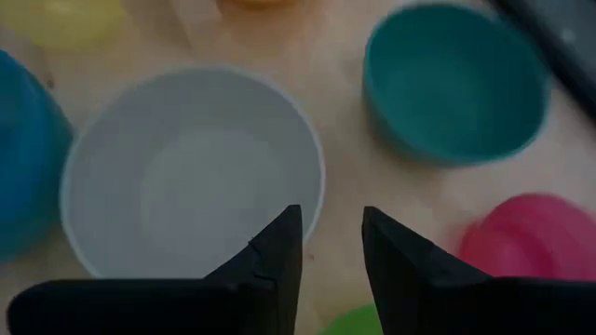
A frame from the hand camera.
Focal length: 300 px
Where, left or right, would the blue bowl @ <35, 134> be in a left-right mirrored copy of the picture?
Right
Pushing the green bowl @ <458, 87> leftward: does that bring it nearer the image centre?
Yes
